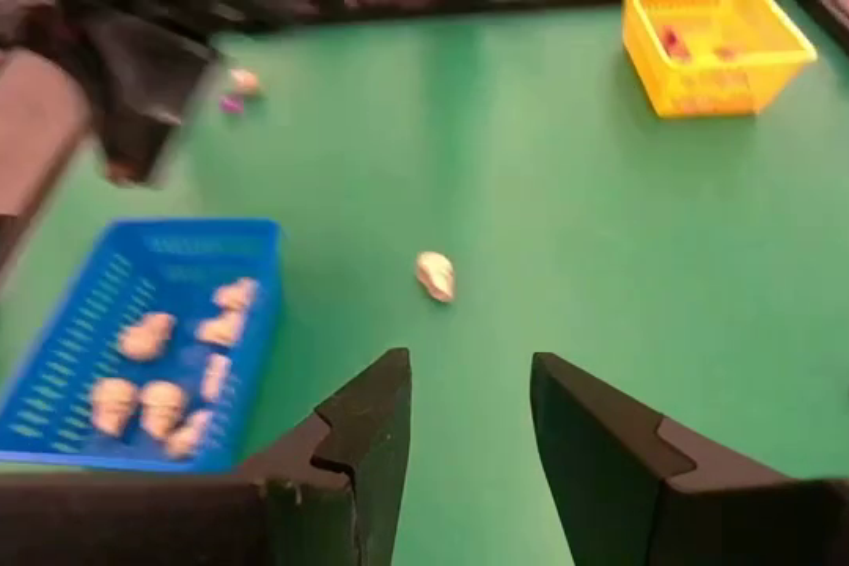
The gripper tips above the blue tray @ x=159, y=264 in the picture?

No.

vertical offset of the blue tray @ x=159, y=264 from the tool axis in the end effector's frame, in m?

Down by 0.050 m.

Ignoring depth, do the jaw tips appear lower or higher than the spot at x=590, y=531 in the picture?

Higher.

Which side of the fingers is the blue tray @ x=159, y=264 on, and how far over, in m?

Left by 0.188 m.

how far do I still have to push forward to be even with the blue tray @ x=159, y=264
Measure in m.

Approx. 0.225 m.

